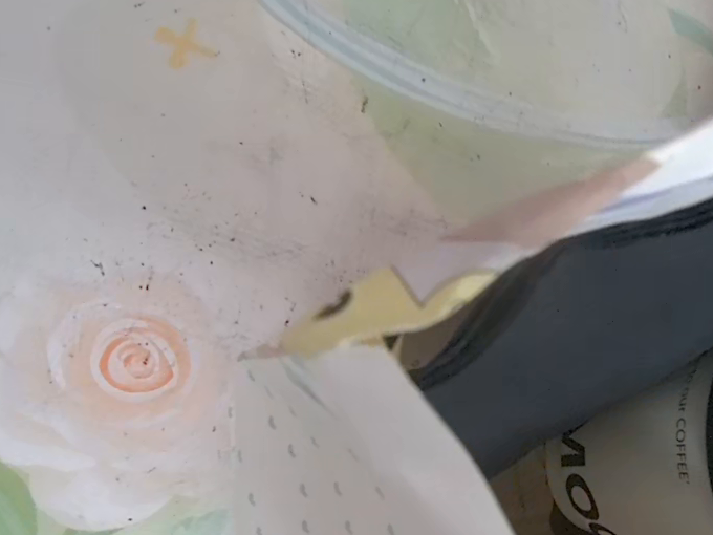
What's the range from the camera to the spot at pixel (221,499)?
0.302 m

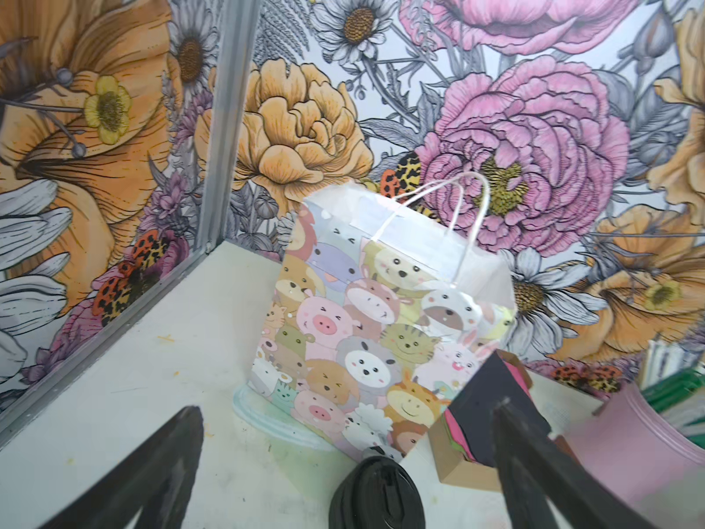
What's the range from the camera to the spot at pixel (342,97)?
0.485 m

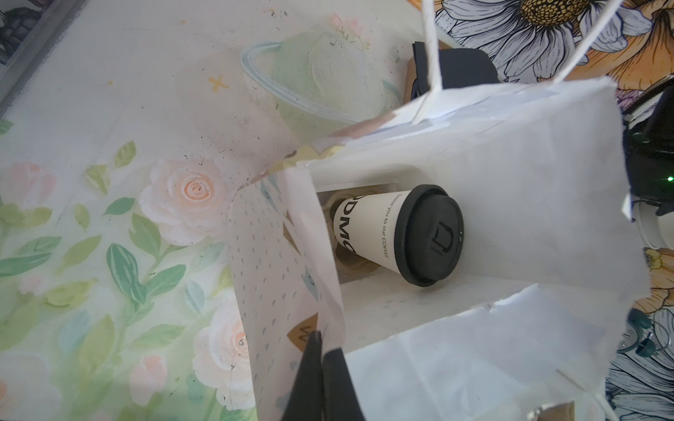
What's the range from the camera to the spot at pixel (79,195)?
0.236 m

